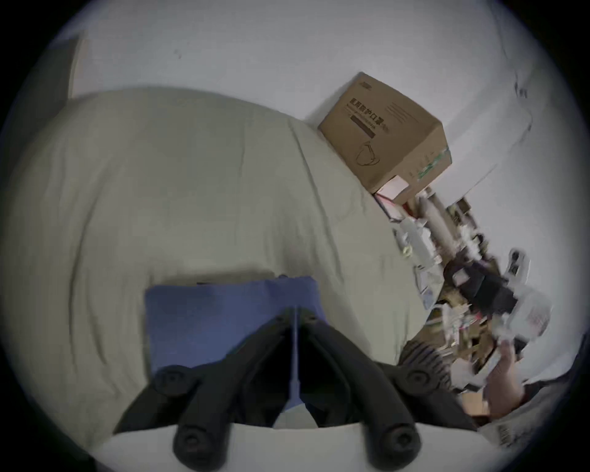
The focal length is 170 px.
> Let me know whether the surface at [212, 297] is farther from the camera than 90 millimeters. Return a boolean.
true
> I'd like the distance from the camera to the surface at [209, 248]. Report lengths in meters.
Depth: 0.240 meters.
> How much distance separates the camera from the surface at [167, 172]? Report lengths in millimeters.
Roughly 262 millimeters.
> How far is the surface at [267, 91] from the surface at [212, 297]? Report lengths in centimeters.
Estimated: 97.1 centimeters.
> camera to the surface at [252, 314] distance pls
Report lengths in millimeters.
About 207 millimeters.
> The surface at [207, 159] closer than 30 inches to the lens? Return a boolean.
true
